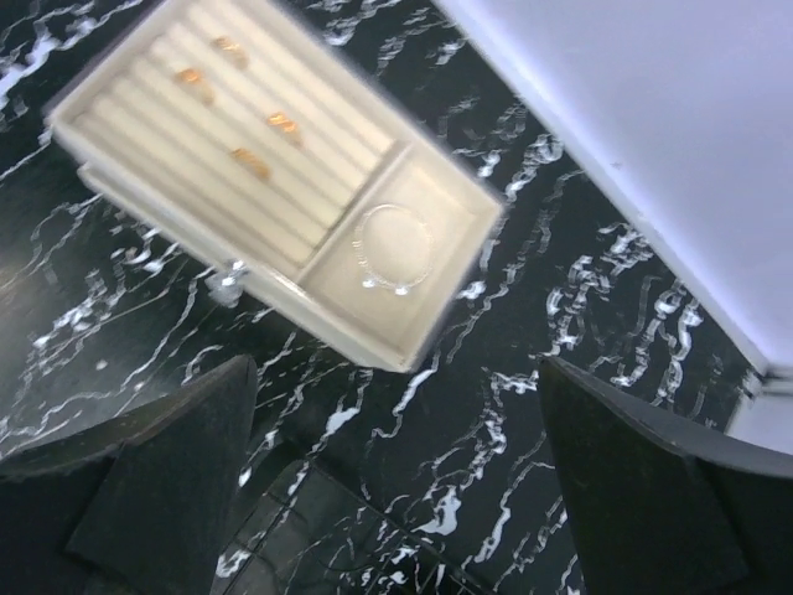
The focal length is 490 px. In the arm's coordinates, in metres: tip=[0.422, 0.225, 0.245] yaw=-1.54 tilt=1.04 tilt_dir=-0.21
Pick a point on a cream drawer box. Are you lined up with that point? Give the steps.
Cream drawer box: pixel (218, 124)
Where the gripper would land if it went straight down: (279, 364)
Gap right in the picture ~ -0.052 m
Gap up in the picture ~ 0.137 m
Picture right, in the arm's axes = (cos(yaw), sin(yaw)) = (cos(-1.54), sin(-1.54)) = (0.031, -1.000)
Picture up, in the arm's axes = (-sin(yaw), cos(yaw)) = (1.000, 0.031)
Move = gap right * picture right + gap up * picture up = -0.052 * (0.031, -1.000) + 0.137 * (1.000, 0.031) = (0.135, 0.056) m
New position = tip + move = (0.422, 0.225) + (0.135, 0.056) = (0.557, 0.281) m
Length of the move = sqrt(0.135**2 + 0.056**2) = 0.146 m
Lined up (within 0.02 m)? 0.146 >= 0.02, so no
